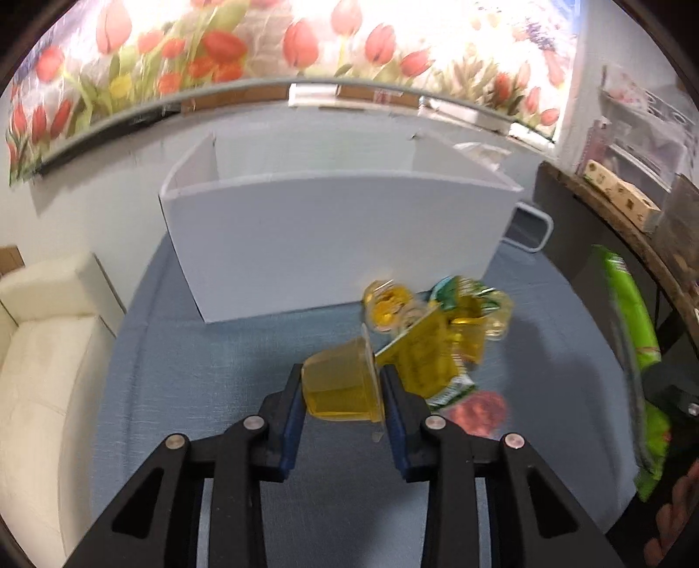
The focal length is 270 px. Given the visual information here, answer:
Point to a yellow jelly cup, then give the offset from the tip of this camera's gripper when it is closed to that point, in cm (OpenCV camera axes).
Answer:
(341, 385), offset (-0.1, -0.3, -3.1)

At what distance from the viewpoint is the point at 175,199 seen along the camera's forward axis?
0.415ft

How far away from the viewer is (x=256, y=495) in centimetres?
5.5

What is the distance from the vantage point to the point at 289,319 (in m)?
0.224

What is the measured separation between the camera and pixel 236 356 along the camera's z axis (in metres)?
0.194

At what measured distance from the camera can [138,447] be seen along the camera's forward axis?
12.9cm

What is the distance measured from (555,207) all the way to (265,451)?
99.9 cm

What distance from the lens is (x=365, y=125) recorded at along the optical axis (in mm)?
303

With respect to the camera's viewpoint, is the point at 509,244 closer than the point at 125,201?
Yes

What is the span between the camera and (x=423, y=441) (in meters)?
0.075

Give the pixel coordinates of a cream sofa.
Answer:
[39, 358]

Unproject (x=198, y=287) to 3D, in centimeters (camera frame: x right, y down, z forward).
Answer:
(-11.0, -1.1, 18.1)

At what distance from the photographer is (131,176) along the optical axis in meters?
0.391

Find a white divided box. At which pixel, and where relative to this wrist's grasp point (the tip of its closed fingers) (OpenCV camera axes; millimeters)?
(332, 236), offset (-8, -80, 51)

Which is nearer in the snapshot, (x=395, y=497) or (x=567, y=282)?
(x=395, y=497)

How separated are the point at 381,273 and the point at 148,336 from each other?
0.216 meters

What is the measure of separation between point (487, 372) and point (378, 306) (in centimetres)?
11.2

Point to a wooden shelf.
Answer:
[617,219]

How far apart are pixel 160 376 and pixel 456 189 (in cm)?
27.0

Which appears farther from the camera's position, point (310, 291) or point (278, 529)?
point (310, 291)

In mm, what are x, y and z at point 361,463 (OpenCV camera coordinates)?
(11, 103, 149)
